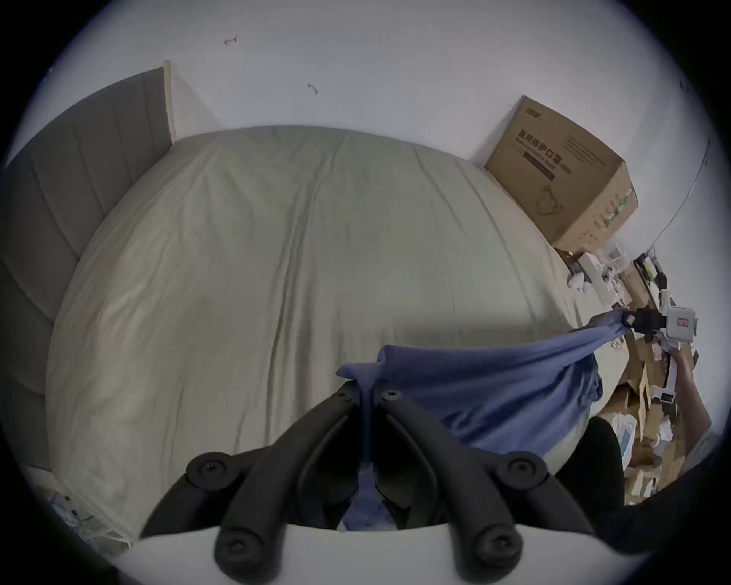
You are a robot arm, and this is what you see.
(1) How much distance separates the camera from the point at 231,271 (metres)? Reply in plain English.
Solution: In camera coordinates, the point at 231,271 has a depth of 0.270 m.
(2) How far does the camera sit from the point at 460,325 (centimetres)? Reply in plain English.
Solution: The camera is separated from the point at 460,325 by 31.5 cm.
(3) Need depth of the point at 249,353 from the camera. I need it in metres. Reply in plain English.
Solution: The point at 249,353 sits 0.221 m from the camera.
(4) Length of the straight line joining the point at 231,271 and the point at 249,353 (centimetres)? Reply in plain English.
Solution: The 3D distance between the point at 231,271 and the point at 249,353 comes to 12.5 cm.
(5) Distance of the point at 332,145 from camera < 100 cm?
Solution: yes
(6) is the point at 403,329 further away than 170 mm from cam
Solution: yes
